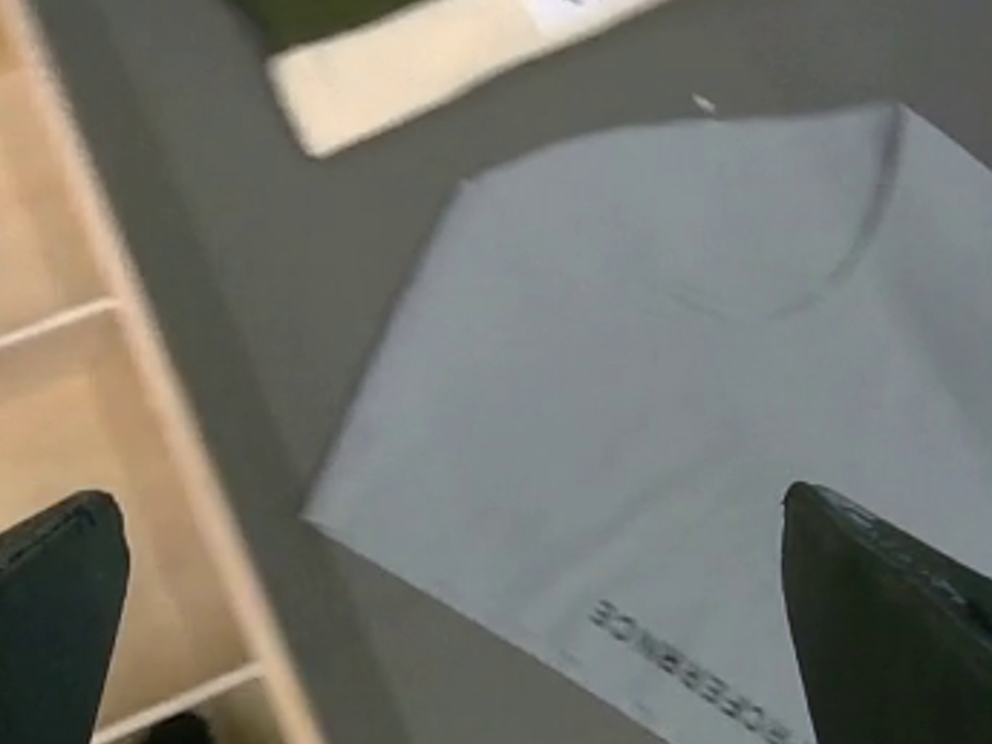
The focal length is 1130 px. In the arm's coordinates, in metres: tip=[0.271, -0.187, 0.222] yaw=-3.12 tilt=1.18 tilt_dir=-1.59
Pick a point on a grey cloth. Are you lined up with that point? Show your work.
Grey cloth: pixel (667, 324)
Spot straight below the gripper: (397, 636)
Gap right in the image ≈ 0.088 m
Gap up in the image ≈ 0.101 m
Image right, in the arm's axes = (cos(yaw), sin(yaw)) = (cos(-3.12), sin(-3.12)) = (-1.000, -0.022)
Image up, in the arm's axes = (-sin(yaw), cos(yaw)) = (0.022, -1.000)
Move = gap right × image right + gap up × image up = 0.088 × (-1.000, -0.022) + 0.101 × (0.022, -1.000) = (-0.086, -0.103) m
New position = tip + move = (0.271, -0.187) + (-0.086, -0.103) = (0.185, -0.290) m
Length of the move = √((-0.086)² + (-0.103)²) = 0.134 m
Lined up (within 0.02 m)? 0.134 ≥ 0.02, so no
